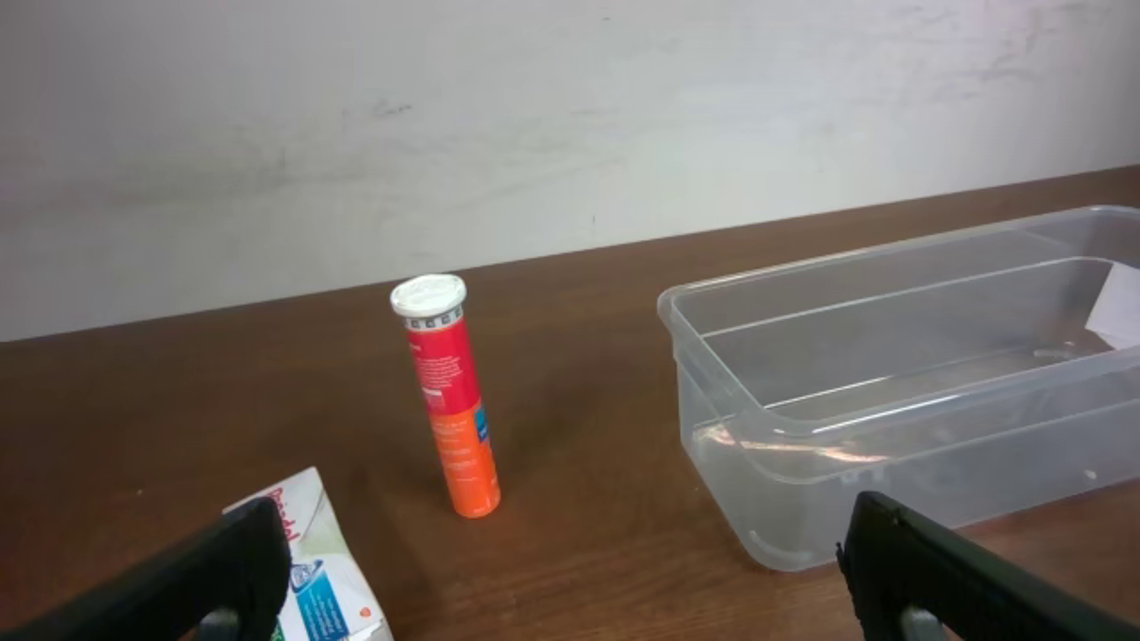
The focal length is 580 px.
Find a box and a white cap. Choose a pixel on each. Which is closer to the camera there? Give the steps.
Box: pixel (909, 371), depth ≈ 39.3 cm
White cap: pixel (430, 294), depth ≈ 26.6 cm
Comparison: 26.6 < 39.3
Closer: white cap
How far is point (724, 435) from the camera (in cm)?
28.3
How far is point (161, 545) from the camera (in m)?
0.33
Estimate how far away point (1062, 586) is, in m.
0.26
